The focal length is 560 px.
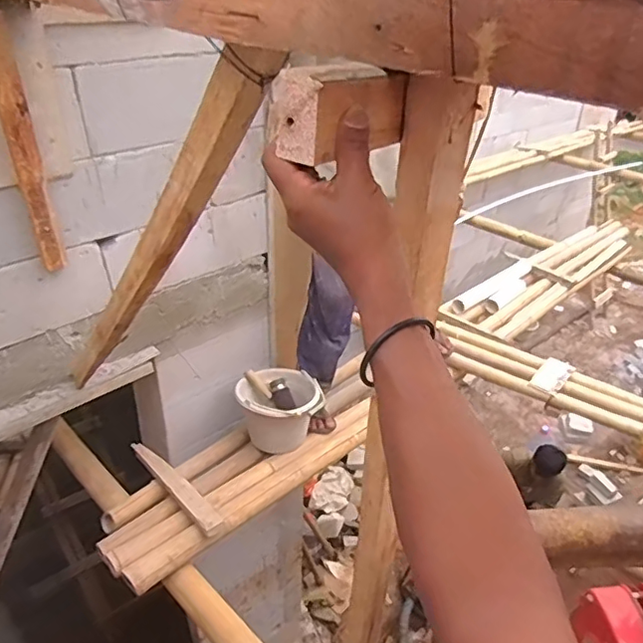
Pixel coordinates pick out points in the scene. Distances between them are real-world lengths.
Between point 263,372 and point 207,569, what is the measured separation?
3.354ft

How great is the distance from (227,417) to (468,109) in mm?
1644

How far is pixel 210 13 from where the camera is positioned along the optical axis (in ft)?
1.766

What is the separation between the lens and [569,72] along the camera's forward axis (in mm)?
320

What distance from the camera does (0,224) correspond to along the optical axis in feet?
4.308

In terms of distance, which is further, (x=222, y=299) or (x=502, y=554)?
(x=222, y=299)

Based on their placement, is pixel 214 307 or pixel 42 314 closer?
pixel 42 314

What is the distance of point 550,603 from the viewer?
0.970 feet

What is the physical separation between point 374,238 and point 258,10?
0.801 feet

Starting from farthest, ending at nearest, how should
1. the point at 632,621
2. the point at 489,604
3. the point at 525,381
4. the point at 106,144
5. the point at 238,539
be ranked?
1. the point at 238,539
2. the point at 525,381
3. the point at 106,144
4. the point at 632,621
5. the point at 489,604

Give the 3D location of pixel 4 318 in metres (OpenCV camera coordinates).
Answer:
(-0.773, -0.006, 1.391)

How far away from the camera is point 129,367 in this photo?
65.60 inches

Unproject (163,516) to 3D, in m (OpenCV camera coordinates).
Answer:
(-0.455, 0.562, 1.596)

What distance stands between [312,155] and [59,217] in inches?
46.24

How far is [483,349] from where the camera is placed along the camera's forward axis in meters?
2.361

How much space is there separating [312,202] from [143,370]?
1.449 metres

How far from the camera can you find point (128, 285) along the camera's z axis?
41.09 inches

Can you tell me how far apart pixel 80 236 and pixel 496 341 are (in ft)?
5.581

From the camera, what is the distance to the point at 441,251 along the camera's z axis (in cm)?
51.1

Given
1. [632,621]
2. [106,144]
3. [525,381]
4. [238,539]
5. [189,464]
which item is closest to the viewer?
[632,621]

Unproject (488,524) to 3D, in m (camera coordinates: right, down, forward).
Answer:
(0.097, 0.118, 0.318)

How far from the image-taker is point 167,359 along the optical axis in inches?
68.69

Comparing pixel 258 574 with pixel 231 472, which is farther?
pixel 258 574
